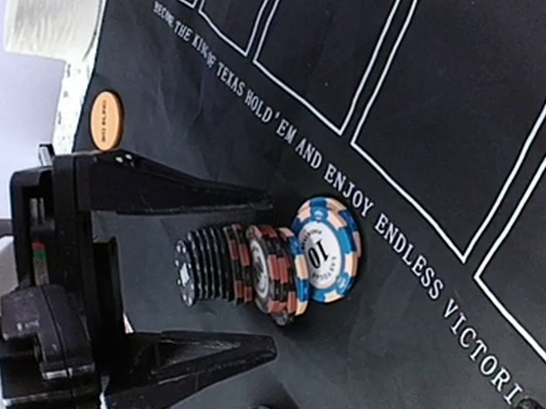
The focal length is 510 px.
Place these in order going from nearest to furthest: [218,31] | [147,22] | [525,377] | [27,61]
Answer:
1. [525,377]
2. [218,31]
3. [147,22]
4. [27,61]

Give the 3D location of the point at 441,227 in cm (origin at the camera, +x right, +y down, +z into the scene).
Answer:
(5.5, 0.8, 15.9)

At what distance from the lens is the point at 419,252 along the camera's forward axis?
0.169 meters

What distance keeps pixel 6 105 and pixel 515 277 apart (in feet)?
2.187

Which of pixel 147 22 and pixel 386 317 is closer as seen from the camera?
pixel 386 317

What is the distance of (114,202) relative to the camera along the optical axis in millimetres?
180

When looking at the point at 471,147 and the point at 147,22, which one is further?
the point at 147,22

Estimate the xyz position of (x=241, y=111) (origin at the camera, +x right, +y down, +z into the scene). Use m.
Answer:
(-0.016, -0.047, 0.254)

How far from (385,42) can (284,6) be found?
67 millimetres

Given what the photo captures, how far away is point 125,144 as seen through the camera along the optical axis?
387mm

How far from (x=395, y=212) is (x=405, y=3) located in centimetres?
7.6

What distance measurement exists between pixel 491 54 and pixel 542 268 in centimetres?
6.6

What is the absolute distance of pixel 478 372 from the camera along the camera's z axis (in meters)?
0.148

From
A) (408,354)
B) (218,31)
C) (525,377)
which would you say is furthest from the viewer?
(218,31)

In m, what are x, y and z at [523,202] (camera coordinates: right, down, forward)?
(0.071, 0.000, 0.132)

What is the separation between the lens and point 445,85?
0.155m

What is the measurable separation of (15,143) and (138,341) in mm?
547

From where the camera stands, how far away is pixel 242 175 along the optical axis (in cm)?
25.6

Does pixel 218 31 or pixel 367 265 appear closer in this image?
pixel 367 265

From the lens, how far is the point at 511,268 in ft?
0.447

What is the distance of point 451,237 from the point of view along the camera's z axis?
6.13 inches

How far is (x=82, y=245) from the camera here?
0.586 feet
